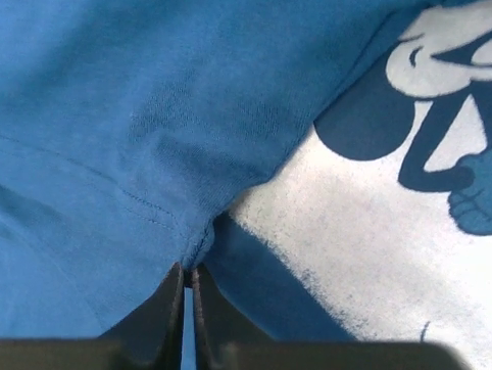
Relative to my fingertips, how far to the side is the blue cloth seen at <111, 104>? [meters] Approximately 0.030 meters left.
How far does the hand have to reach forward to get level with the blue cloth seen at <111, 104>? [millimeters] Approximately 53 millimeters.
